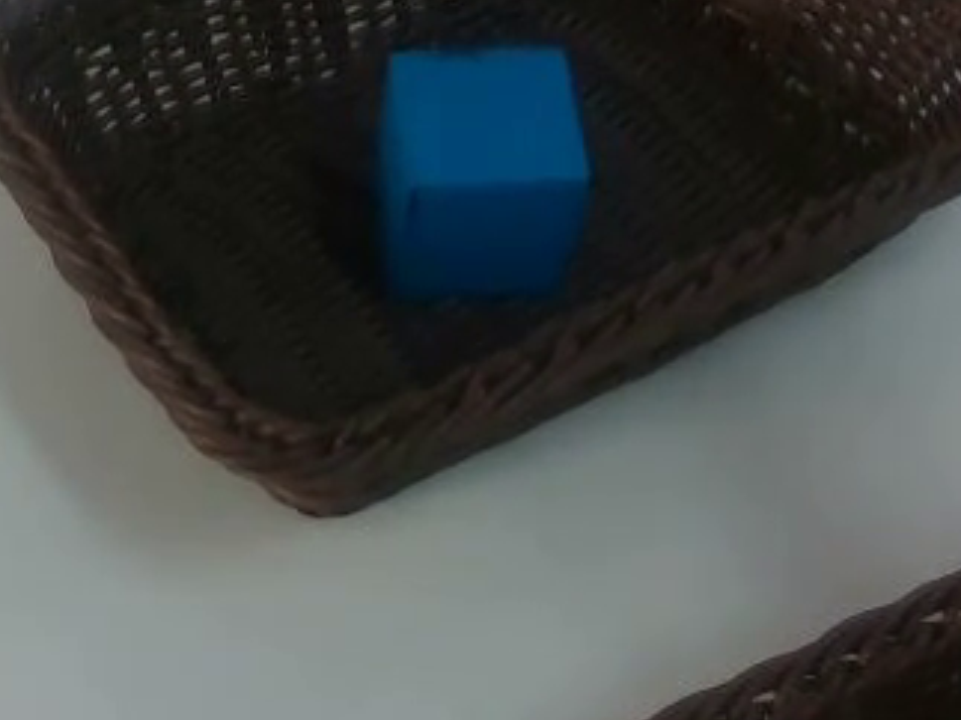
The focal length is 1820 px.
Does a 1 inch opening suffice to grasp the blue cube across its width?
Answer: No
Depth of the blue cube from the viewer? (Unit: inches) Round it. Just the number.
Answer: 19
